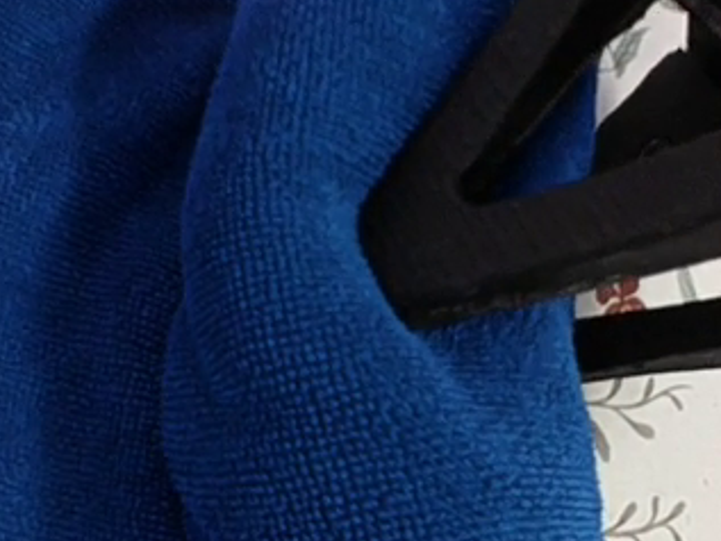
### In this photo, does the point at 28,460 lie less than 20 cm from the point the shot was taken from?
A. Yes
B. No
A. Yes

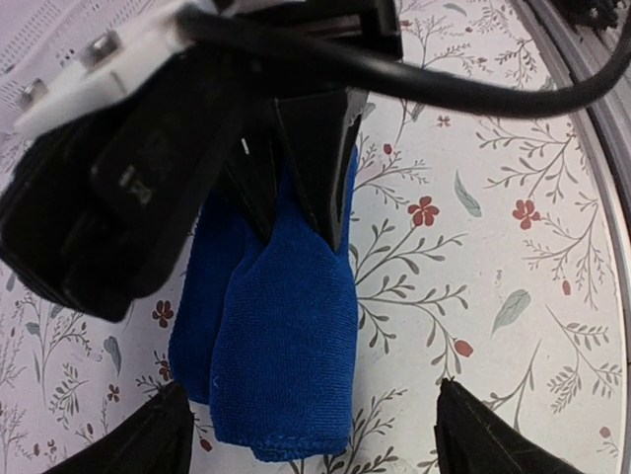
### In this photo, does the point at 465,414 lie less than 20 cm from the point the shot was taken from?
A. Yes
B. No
A. Yes

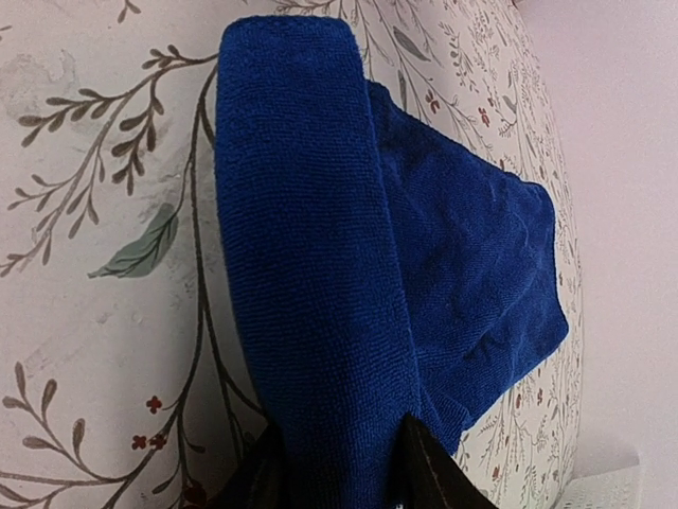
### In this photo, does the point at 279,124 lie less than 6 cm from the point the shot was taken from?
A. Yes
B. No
B. No

